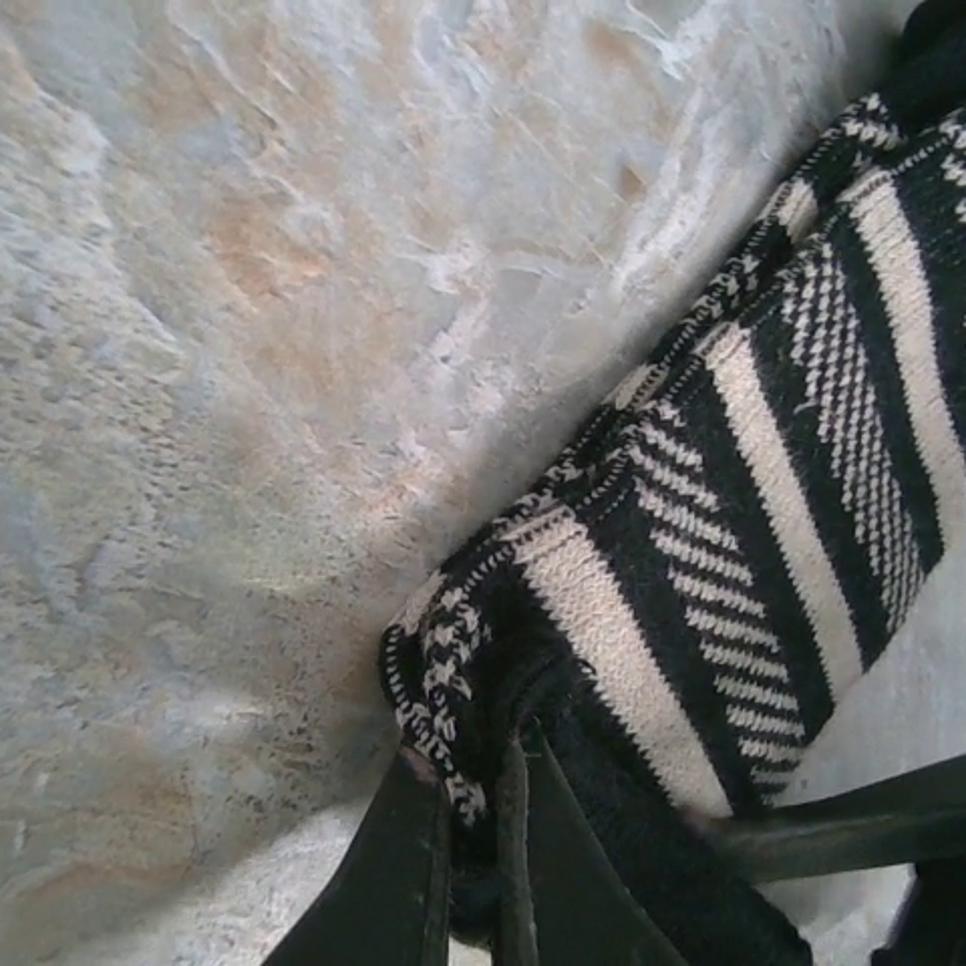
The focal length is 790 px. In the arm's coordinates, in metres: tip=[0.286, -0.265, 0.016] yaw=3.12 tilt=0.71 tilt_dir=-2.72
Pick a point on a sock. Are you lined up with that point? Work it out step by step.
Sock: at (735, 532)
Spot straight below the gripper: (469, 758)
Error right in the picture ~ 0.052 m
Error up in the picture ~ 0.020 m
Picture right, in the arm's axes = (cos(yaw), sin(yaw)) = (cos(3.12), sin(3.12)) = (-1.000, 0.022)
Picture up, in the arm's axes = (-sin(yaw), cos(yaw)) = (-0.022, -1.000)
Move = error right * picture right + error up * picture up = 0.052 * (-1.000, 0.022) + 0.020 * (-0.022, -1.000) = (-0.052, -0.019) m
Target = tip + move = (0.286, -0.265) + (-0.052, -0.019) = (0.234, -0.284) m
Length of the move = sqrt((-0.052)**2 + (-0.019)**2) = 0.055 m
Lined up (within 0.02 m)? 0.055 >= 0.02, so no
